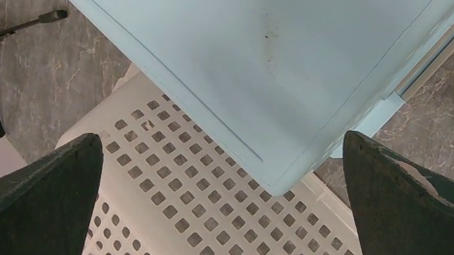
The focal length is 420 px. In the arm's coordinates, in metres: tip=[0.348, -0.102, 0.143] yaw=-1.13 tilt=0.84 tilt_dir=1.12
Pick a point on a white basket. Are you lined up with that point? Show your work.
White basket: at (206, 248)
Spot straight below the gripper: (277, 108)
Gap right in the image ≈ -0.046 m
Gap up in the image ≈ -0.092 m
Image right, in the arm's axes = (cos(yaw), sin(yaw)) = (cos(-1.13), sin(-1.13)) = (0.427, -0.904)
Image up, in the arm's axes = (-sin(yaw), cos(yaw)) = (0.904, 0.427)
Move = gap right × image right + gap up × image up = -0.046 × (0.427, -0.904) + (-0.092) × (0.904, 0.427) = (-0.103, 0.002) m
Target = tip + move = (0.348, -0.102) + (-0.103, 0.002) = (0.245, -0.100) m
Length of the move = √((-0.103)² + 0.002²) = 0.103 m
Lined up (within 0.02 m)? 0.103 ≥ 0.02, so no
